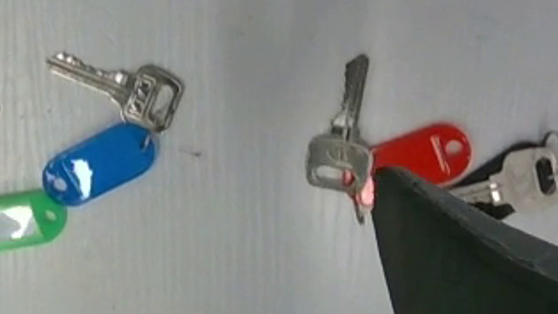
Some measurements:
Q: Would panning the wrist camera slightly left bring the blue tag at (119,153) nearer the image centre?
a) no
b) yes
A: b)
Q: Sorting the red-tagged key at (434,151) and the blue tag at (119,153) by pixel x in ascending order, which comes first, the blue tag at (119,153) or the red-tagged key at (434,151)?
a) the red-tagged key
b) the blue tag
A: b)
